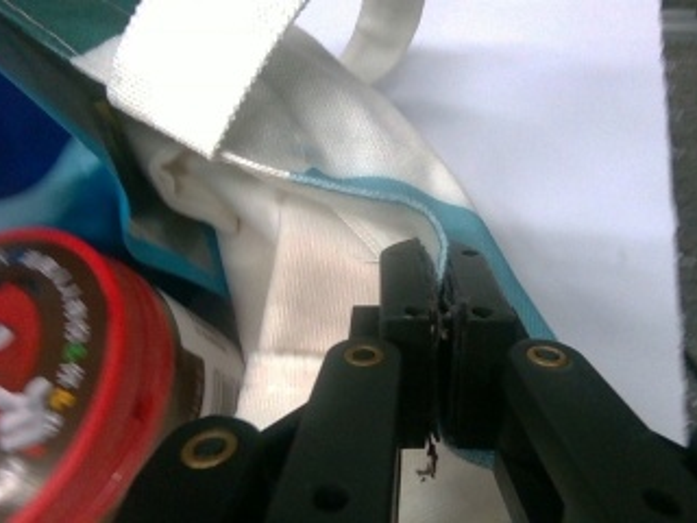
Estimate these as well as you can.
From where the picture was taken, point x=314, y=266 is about 12.1 cm away.
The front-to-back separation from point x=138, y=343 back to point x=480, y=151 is 8.7 cm.
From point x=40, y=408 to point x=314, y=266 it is 6.2 cm.
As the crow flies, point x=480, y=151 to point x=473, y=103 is 2.5 cm.
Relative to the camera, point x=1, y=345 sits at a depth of 8.9 cm.
